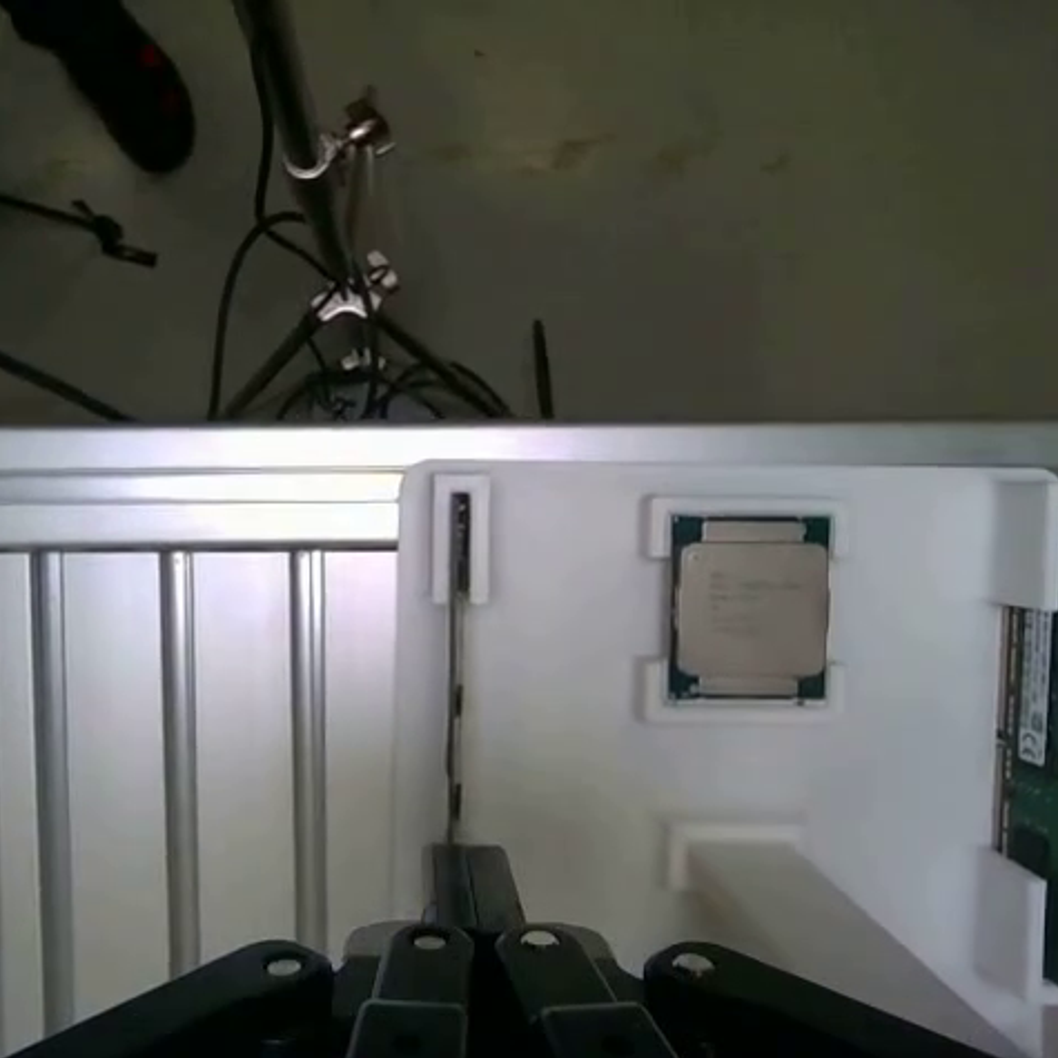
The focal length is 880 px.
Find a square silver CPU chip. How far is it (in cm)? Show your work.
Position in the image: (747, 573)
Opposite edges: (748, 697), (752, 517)
Span in pixels = sqrt((752 - 748)^2 + (697 - 517)^2) = 180 px
True span: about 5.1 cm
Depth = focal length * true span / span in pixels = 880 * 5.1 / 180 = 24.9 cm
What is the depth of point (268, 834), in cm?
26.8
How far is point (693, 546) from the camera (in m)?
0.244
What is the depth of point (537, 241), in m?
1.112
